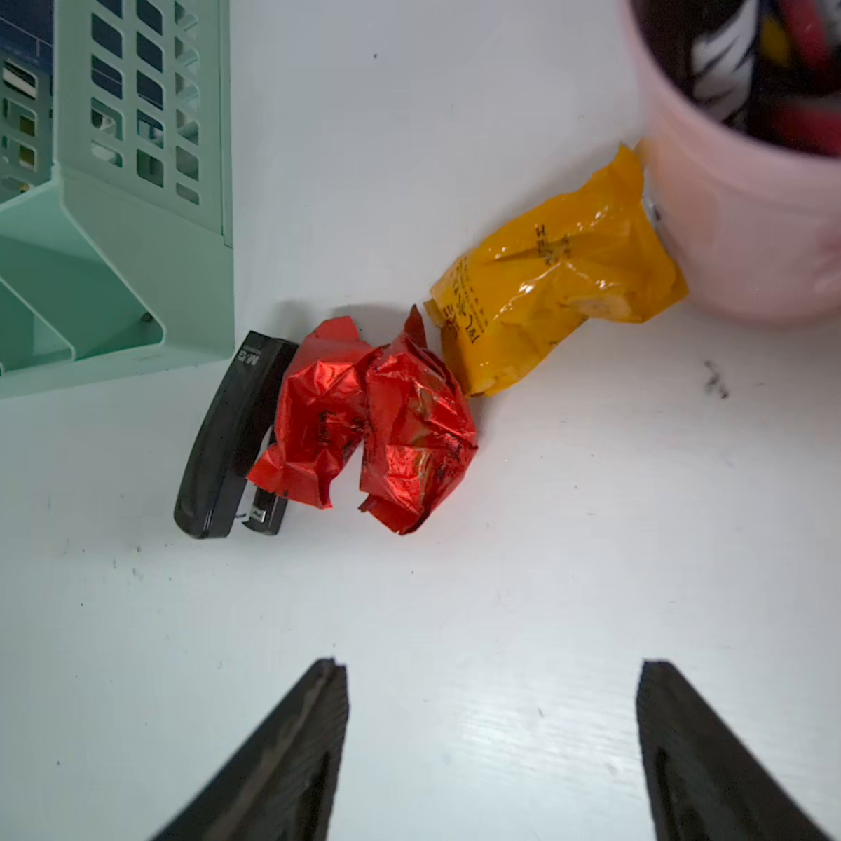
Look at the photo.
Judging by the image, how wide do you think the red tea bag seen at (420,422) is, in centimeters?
about 4.6 centimeters
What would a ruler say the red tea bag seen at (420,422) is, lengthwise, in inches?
about 3.3 inches
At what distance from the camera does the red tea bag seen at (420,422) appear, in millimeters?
about 202 millimeters
